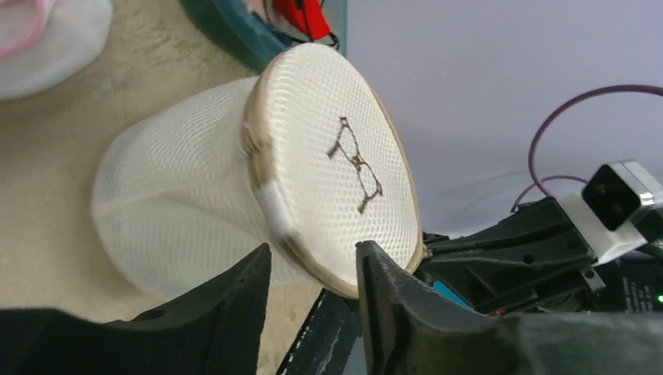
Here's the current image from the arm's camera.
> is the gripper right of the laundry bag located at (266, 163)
yes
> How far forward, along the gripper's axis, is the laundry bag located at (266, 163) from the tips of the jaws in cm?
about 2.2 cm
